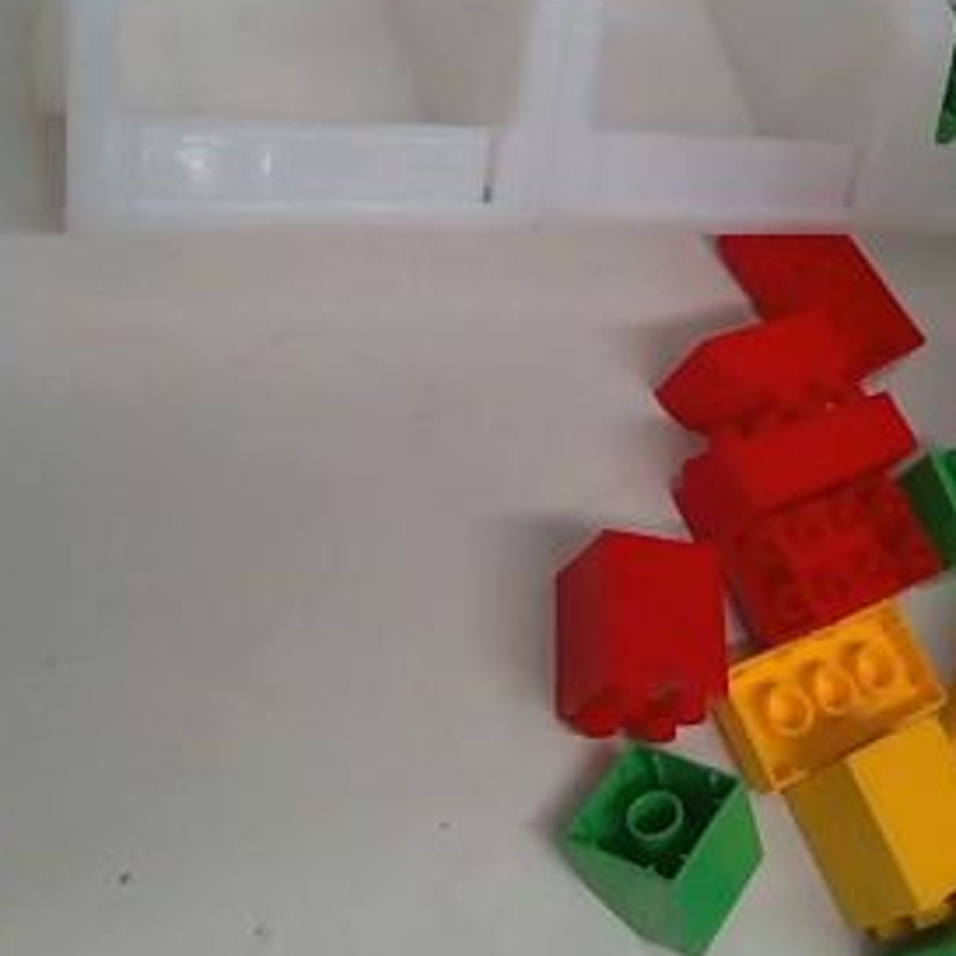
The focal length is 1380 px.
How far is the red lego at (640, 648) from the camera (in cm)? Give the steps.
Actual span ≈ 4.8 cm
Opposite edges: (640, 534), (640, 737)
Apparent span = 737 − 534 = 203 px
Distance = focal length × actual span ÷ apparent span = 1380 × 4.8 ÷ 203 = 32.6 cm
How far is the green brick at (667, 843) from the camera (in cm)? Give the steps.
Actual span ≈ 3.9 cm
Opposite edges: (590, 796), (739, 888)
Apparent span = √((739 − 590)² + (888 − 796)²) = 175 px
Distance = focal length × actual span ÷ apparent span = 1380 × 3.9 ÷ 175 = 30.8 cm
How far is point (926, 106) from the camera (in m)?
0.419
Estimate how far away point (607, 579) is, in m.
0.323
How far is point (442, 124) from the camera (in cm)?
39.7
